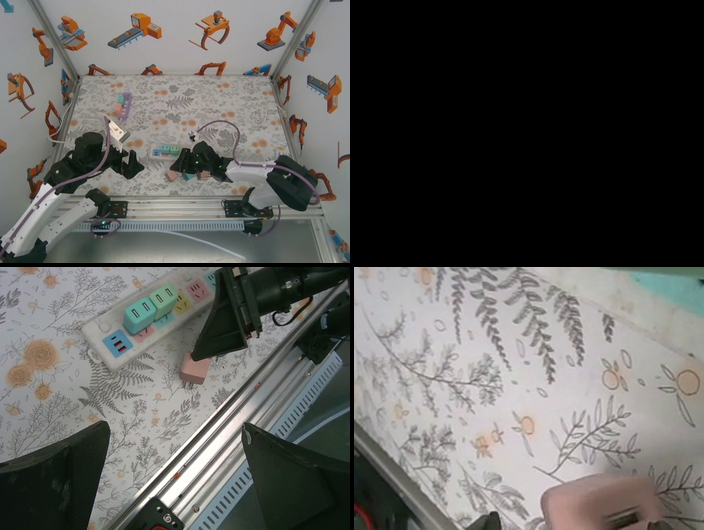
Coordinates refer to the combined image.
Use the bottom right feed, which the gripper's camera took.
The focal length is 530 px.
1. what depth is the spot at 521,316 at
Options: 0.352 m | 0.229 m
0.229 m
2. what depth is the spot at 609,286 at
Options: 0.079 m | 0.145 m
0.145 m
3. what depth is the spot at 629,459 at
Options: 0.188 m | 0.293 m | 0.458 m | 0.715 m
0.188 m
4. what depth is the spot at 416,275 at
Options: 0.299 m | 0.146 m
0.299 m
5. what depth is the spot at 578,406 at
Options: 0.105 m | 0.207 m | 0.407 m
0.207 m
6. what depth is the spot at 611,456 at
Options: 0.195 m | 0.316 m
0.195 m
